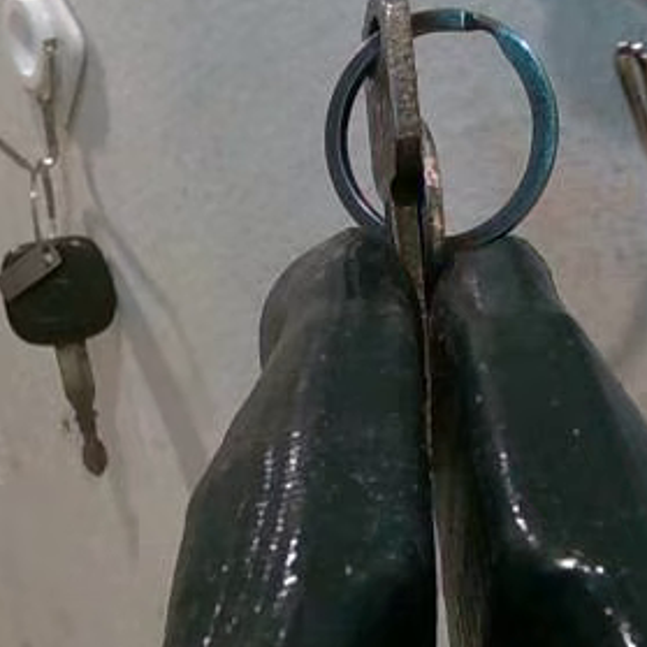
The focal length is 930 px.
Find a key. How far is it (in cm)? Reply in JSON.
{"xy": [54, 279], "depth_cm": 28.8}
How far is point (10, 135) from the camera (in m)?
0.331
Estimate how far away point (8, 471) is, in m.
0.457
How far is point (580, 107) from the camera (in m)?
0.138
